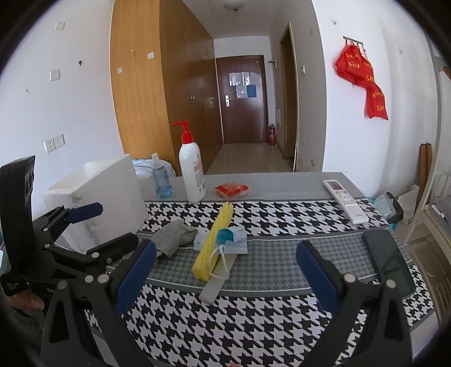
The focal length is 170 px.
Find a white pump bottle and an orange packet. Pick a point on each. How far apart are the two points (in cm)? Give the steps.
White pump bottle: pixel (193, 172), depth ≈ 39.7 cm
Orange packet: pixel (231, 189), depth ≈ 43.1 cm
Offset in the image plane ≈ 9.8 cm
Depth offset = 43.1 − 39.7 = 3.4 cm
Total distance = √(offset in the image plane² + depth offset²) = √(9.8² + 3.4²) = 10.4 cm
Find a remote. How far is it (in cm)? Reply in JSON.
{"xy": [345, 200], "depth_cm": 34.0}
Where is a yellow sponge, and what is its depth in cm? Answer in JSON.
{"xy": [216, 241], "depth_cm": 21.9}
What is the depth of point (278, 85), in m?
2.628
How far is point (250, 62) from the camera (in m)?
2.922
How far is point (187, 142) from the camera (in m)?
0.377
